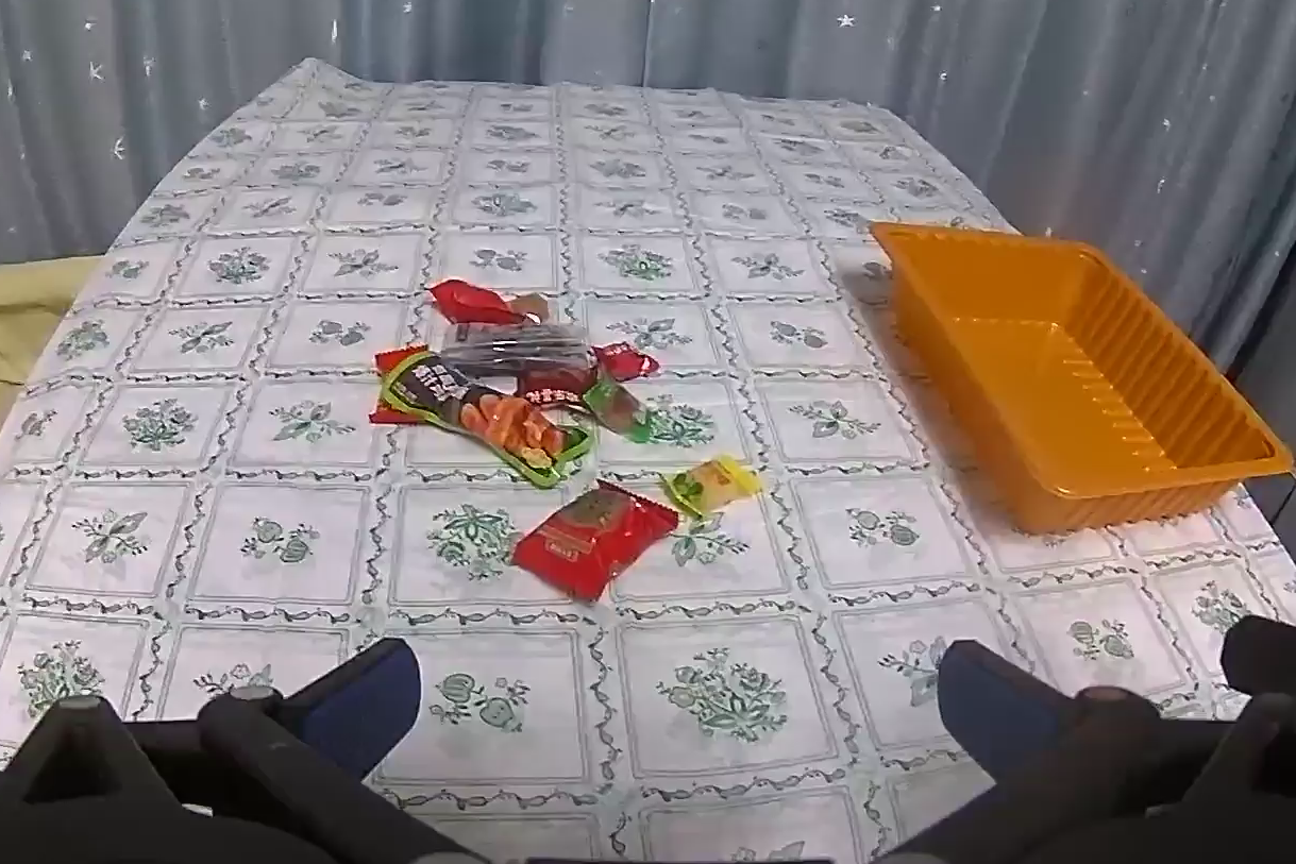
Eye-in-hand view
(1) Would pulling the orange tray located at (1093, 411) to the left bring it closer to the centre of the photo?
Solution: yes
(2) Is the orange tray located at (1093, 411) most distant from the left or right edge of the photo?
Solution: left
